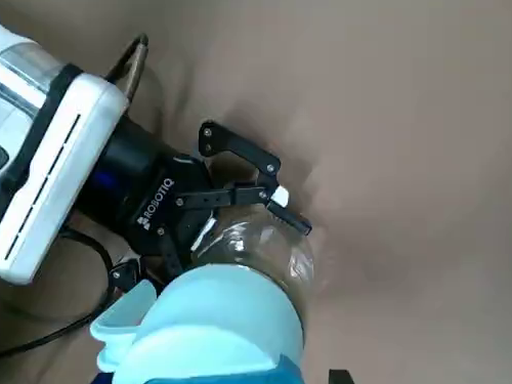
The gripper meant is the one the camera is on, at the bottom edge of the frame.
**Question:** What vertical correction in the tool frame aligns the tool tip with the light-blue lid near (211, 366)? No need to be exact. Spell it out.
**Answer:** Up by two centimetres.

